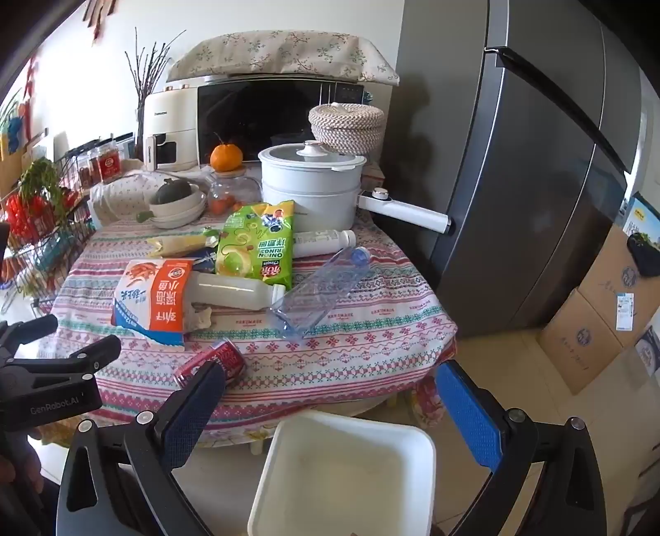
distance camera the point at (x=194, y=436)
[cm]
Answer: 7.3cm
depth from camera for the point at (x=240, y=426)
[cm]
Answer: 27.9cm
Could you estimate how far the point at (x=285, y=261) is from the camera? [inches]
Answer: 16.3in
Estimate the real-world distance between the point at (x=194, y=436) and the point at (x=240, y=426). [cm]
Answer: 25.0cm
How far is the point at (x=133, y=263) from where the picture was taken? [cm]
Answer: 31.6cm
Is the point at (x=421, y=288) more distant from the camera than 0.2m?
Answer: yes
